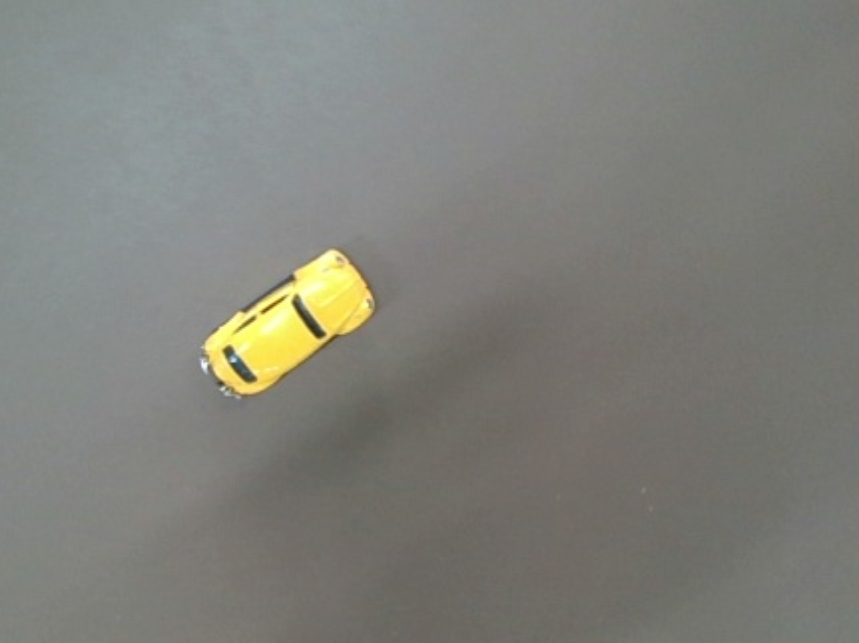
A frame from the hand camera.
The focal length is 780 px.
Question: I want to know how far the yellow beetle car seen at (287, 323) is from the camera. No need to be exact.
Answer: 45 centimetres.

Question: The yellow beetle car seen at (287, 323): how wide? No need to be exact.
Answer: 4 centimetres.

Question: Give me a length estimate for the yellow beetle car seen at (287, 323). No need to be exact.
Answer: 11 centimetres.

